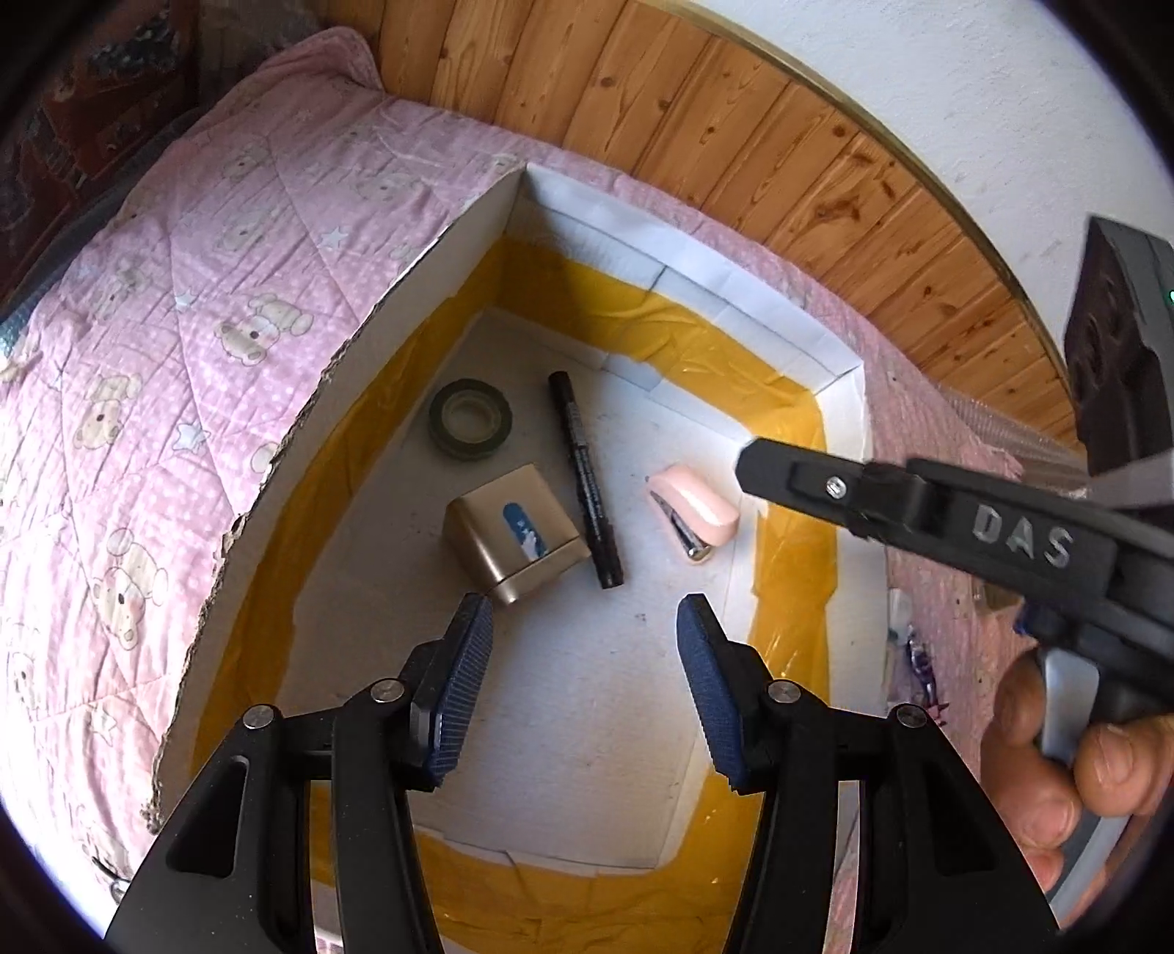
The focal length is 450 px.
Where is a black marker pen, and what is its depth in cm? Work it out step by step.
Position in the image: (588, 485)
Endpoints: (554, 372), (613, 587)
Size in the image = sqrt((613 - 554)**2 + (587 - 372)**2) = 223 px
Actual size ~ 13.4 cm
Depth = focal length * actual size / size in the image = 450 * 13.4 / 223 = 27.0 cm
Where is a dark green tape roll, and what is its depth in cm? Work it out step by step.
Position in the image: (470, 419)
Endpoints: (428, 419), (511, 419)
Size in the image = 511 - 428 = 83 px
Actual size ~ 4.7 cm
Depth = focal length * actual size / size in the image = 450 * 4.7 / 83 = 25.5 cm
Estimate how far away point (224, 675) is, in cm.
10.0
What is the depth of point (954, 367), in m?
0.499
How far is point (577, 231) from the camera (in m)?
0.212
